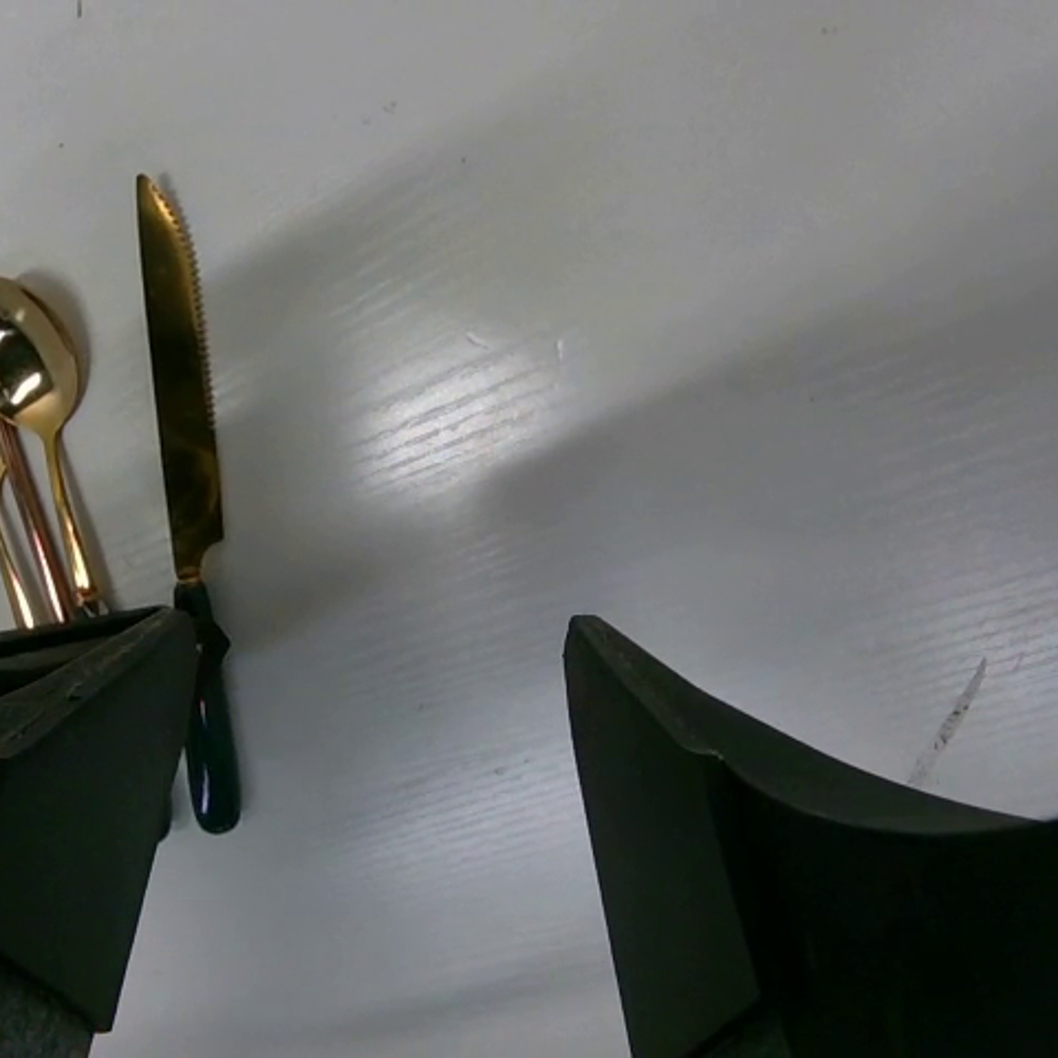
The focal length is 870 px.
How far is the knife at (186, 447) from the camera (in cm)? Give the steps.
Actual size: about 19.0 cm
Edge pixels: (164, 195), (221, 831)
Apparent size = sqrt((221 - 164)^2 + (831 - 195)^2) = 639 px
Distance from the camera = focal length * actual size / apparent size = 870 * 19.0 / 639 = 25.9 cm
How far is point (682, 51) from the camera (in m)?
0.193
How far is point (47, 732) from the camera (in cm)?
9.1
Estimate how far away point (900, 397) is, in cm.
19.3
